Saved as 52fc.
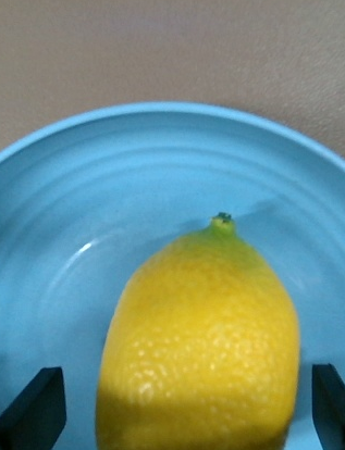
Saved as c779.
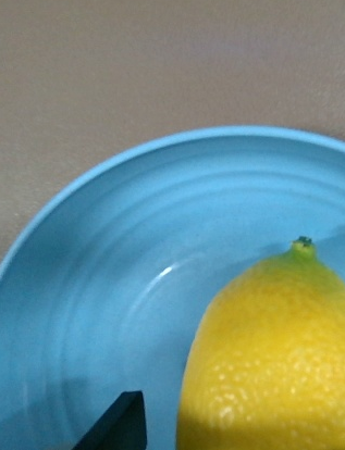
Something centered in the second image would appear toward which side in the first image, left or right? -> left
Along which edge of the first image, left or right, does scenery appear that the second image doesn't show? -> right
